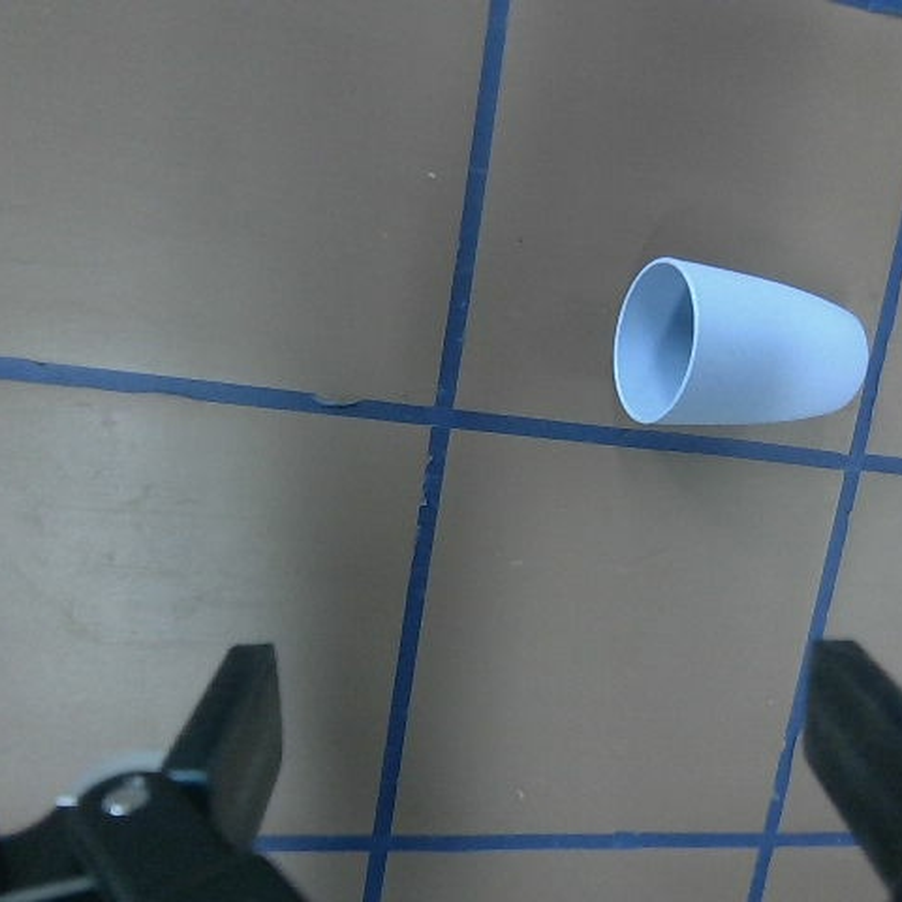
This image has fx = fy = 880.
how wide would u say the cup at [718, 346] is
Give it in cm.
Probably around 7.0 cm.

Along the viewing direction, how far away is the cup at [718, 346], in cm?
Maybe 38.9 cm.

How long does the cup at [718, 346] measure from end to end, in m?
around 0.120 m

